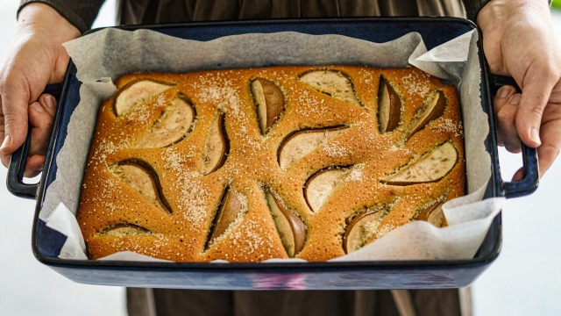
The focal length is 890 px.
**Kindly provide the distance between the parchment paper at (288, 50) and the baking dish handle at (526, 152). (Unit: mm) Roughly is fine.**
210 mm

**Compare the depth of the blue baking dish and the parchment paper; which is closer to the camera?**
the blue baking dish

